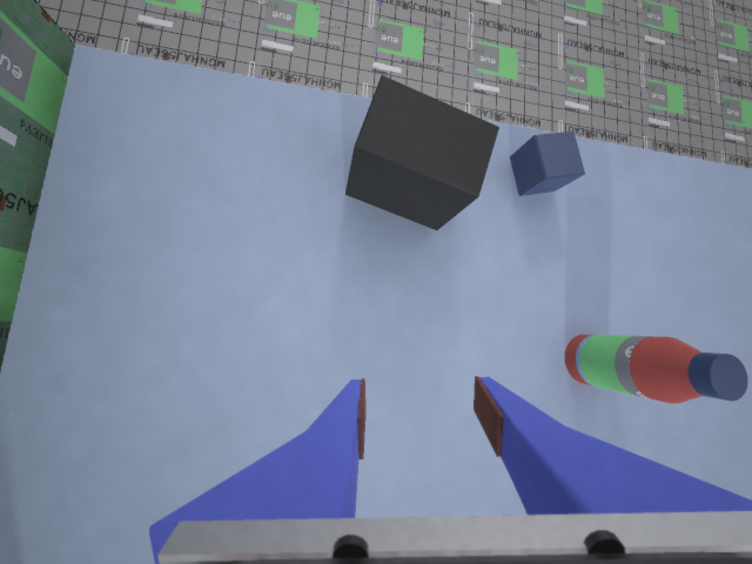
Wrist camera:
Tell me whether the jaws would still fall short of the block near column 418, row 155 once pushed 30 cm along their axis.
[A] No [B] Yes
A
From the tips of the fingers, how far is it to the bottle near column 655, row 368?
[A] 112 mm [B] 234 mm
B
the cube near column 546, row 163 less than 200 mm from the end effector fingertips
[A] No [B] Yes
A
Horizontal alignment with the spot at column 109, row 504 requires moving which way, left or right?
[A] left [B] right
A
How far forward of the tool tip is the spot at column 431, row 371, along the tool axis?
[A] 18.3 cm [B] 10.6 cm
A
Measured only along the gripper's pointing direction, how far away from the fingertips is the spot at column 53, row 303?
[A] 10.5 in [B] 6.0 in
B
